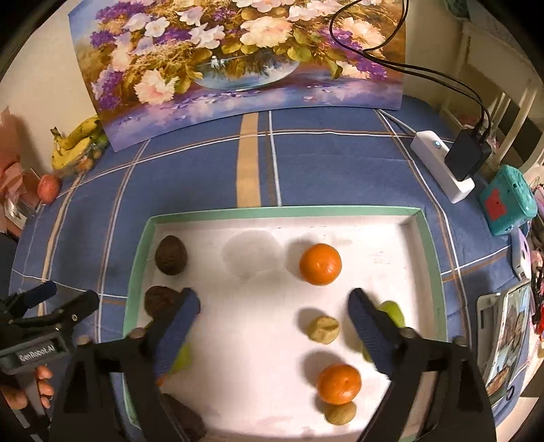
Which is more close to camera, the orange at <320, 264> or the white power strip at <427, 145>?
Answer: the orange
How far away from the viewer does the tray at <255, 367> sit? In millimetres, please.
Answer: 153 mm
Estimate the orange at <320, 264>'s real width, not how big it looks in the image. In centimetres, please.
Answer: 3.5 cm
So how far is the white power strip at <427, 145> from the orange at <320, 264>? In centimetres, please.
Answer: 24.6 cm
